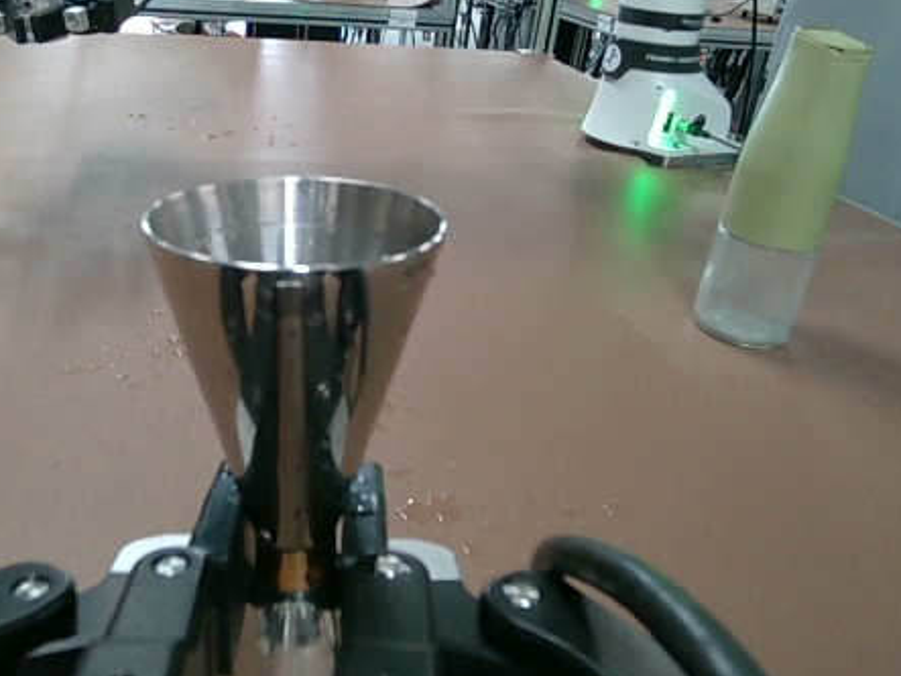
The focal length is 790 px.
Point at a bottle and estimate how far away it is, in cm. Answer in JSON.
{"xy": [792, 165], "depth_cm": 55.1}
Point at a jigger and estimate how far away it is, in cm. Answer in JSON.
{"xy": [293, 277], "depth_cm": 10.6}
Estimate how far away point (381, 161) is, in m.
0.946
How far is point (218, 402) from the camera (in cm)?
12.2
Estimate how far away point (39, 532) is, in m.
0.377
